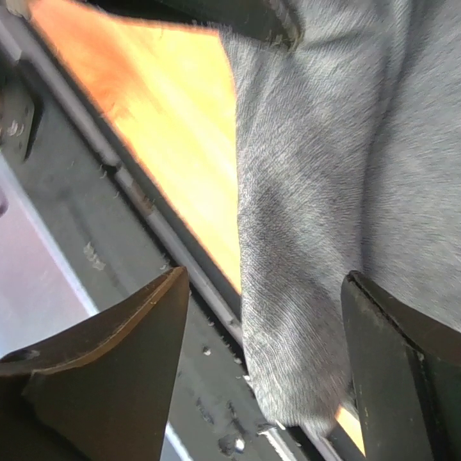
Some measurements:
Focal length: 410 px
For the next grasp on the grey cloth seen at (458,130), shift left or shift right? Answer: right
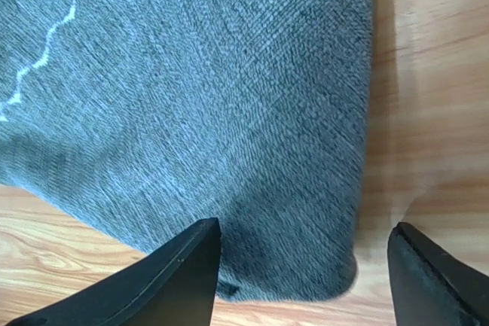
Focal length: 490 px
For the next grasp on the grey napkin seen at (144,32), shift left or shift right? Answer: left
